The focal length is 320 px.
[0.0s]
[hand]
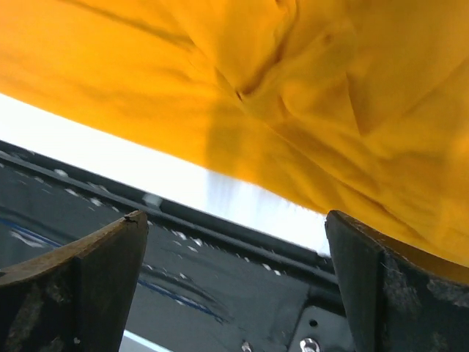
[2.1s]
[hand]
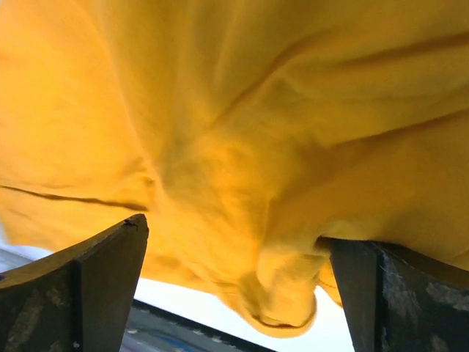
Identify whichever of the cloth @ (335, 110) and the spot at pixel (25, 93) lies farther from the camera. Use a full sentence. In terms of distance to the camera, between the cloth @ (335, 110) and the spot at pixel (25, 93) the larger belongs to the spot at pixel (25, 93).
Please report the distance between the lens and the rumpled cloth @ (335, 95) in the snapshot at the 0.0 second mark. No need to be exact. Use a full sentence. The camera is separated from the rumpled cloth @ (335, 95) in the snapshot at the 0.0 second mark by 19 cm.
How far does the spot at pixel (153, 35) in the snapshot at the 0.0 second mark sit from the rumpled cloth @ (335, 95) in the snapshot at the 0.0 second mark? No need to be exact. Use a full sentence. The 3D distance between the rumpled cloth @ (335, 95) in the snapshot at the 0.0 second mark and the spot at pixel (153, 35) in the snapshot at the 0.0 second mark comes to 13 cm.
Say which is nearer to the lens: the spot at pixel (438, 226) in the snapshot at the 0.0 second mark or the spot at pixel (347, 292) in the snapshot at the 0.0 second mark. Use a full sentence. The spot at pixel (438, 226) in the snapshot at the 0.0 second mark and the spot at pixel (347, 292) in the snapshot at the 0.0 second mark differ in depth, and the closer of them is the spot at pixel (347, 292) in the snapshot at the 0.0 second mark.
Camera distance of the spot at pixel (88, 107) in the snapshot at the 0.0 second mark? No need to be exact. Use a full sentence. From the look of it, the spot at pixel (88, 107) in the snapshot at the 0.0 second mark is 24 cm from the camera.
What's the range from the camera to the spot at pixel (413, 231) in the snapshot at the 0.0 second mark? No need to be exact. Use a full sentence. Looking through the camera, the spot at pixel (413, 231) in the snapshot at the 0.0 second mark is about 19 cm away.
